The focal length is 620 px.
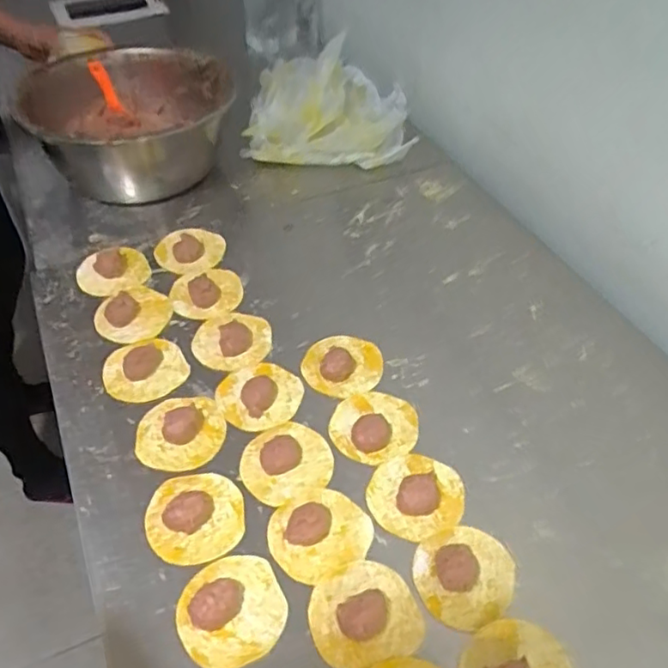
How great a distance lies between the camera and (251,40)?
104.4 cm

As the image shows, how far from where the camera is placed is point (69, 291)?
0.712 meters

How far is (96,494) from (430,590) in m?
0.297

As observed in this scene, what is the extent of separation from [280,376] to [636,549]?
35.5cm

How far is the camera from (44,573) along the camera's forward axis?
1223 mm

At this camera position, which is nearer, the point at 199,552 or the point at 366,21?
the point at 199,552

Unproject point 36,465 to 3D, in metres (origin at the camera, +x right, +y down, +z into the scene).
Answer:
(-0.624, 0.277, 1.295)

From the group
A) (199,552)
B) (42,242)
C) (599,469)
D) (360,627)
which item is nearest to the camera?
(360,627)

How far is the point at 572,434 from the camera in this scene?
1.907 ft

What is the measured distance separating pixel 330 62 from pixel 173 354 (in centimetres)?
45.8

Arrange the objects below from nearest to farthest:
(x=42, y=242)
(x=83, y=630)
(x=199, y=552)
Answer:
(x=199, y=552)
(x=42, y=242)
(x=83, y=630)

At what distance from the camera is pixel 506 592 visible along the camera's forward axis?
1.591 ft

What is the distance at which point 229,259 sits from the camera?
0.747 m

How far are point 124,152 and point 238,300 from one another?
0.750ft

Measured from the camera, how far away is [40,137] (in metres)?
0.772

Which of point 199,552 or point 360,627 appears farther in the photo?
point 199,552

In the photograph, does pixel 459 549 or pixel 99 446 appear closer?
pixel 459 549

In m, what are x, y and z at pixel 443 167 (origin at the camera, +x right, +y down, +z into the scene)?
(0.154, -0.233, 0.865)

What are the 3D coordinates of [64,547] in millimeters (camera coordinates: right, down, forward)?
(-546, 433, 1250)

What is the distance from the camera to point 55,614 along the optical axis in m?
1.185

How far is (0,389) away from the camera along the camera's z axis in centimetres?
124.8

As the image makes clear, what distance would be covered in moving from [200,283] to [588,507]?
46.3cm

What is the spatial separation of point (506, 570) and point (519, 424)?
147 mm
